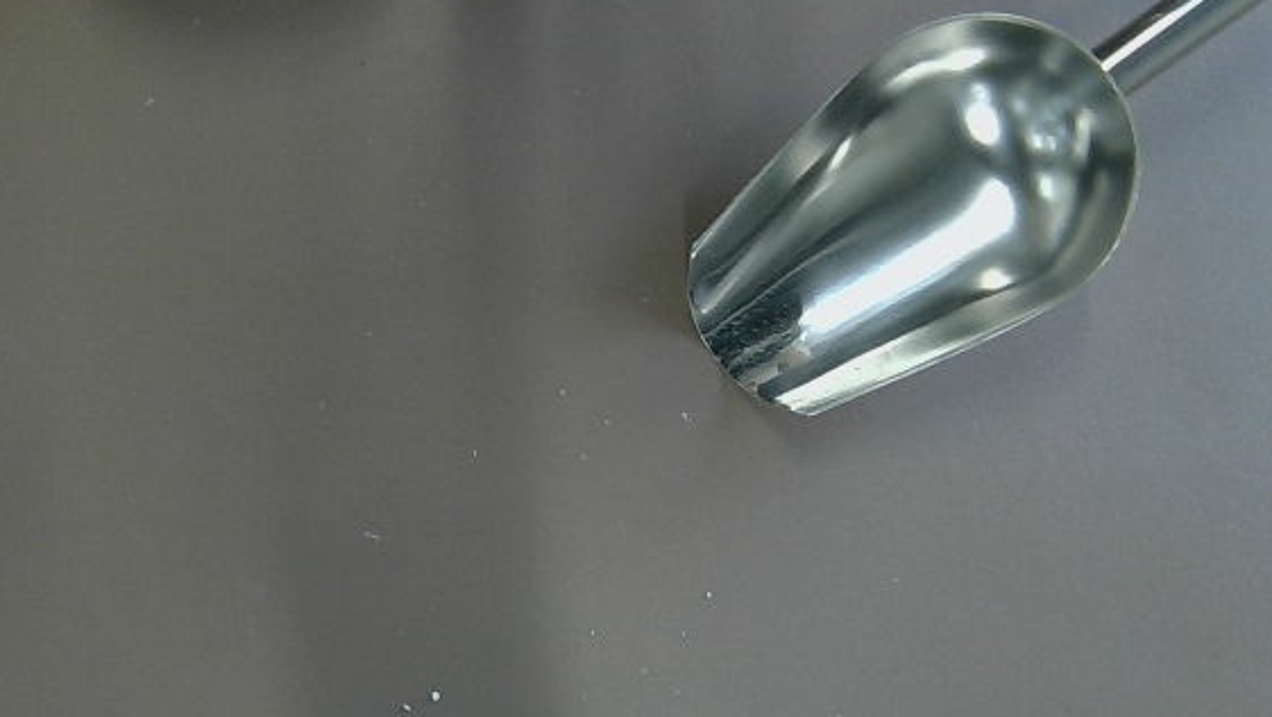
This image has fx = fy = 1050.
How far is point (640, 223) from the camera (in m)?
0.37
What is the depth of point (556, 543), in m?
0.37
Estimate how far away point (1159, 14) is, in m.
0.33
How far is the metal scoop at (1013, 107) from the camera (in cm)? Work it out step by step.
Real size: about 8.8 cm
Endpoints: (941, 22), (1120, 233)
Size in pixels = sqrt((1120 - 941)^2 + (233 - 22)^2) = 277 px
Distance from the camera = focal length * real size / size in pixels = 1050 * 8.8 / 277 = 33.4 cm
